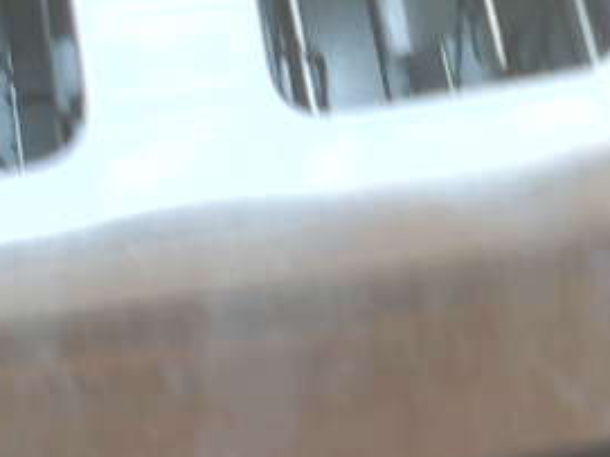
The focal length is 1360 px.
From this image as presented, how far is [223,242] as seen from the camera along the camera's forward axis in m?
0.14

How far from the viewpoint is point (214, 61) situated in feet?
0.46

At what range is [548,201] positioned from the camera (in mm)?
136

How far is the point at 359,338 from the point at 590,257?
2.4 cm

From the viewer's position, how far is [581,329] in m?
0.13

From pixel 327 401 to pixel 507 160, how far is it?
0.098 feet

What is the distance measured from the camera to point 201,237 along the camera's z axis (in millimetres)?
136

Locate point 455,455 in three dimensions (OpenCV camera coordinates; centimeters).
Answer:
(1.4, 2.1, 13.0)

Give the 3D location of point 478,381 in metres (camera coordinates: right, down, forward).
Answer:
(0.017, 0.015, 0.132)

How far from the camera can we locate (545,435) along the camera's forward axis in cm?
13.1

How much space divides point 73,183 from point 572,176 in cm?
5.0

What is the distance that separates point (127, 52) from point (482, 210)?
40mm

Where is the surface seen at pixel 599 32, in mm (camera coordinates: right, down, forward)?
(32, -22, 148)

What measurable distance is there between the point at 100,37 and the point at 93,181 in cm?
1.6

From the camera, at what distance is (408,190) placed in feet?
0.45

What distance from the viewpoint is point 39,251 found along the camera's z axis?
0.14 m

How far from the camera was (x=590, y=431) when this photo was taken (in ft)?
0.43
